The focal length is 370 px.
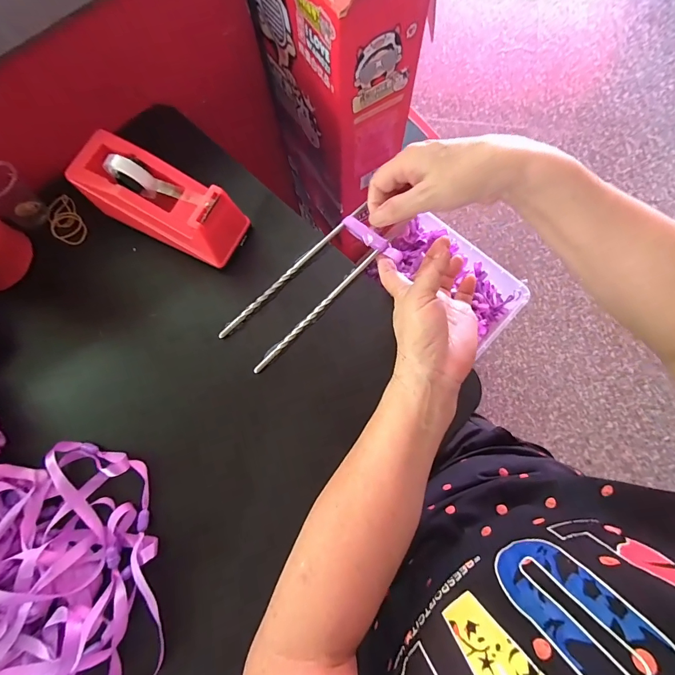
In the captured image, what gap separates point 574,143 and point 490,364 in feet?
2.992

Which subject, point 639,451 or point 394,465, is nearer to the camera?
point 394,465

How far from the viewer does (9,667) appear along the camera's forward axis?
28.5 centimetres

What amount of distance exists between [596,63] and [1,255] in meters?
2.037

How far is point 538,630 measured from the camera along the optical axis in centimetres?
21.3

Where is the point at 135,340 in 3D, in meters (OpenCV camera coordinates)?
(-0.220, 0.003, 0.401)

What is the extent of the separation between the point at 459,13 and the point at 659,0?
2.836 ft

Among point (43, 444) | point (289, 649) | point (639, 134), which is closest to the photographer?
point (289, 649)

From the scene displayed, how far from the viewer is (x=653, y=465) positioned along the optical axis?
103.5 centimetres

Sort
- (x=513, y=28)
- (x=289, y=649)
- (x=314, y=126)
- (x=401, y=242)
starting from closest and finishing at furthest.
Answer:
(x=289, y=649)
(x=314, y=126)
(x=401, y=242)
(x=513, y=28)

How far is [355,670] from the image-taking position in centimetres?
26.4

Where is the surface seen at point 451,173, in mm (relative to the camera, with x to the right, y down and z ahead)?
(88, -126, 282)

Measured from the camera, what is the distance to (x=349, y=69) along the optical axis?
1.205 ft

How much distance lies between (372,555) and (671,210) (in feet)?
5.102

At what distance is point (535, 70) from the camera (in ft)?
4.872

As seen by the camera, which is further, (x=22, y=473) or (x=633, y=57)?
(x=633, y=57)

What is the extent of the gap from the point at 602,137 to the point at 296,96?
140.1 centimetres

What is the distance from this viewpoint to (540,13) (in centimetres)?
158.7

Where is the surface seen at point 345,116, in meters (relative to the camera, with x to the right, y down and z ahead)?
(0.009, -0.252, 0.419)

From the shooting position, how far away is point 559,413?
3.544 feet

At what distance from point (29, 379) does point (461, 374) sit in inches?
17.05

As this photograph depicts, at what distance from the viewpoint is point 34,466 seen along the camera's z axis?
13.04 inches
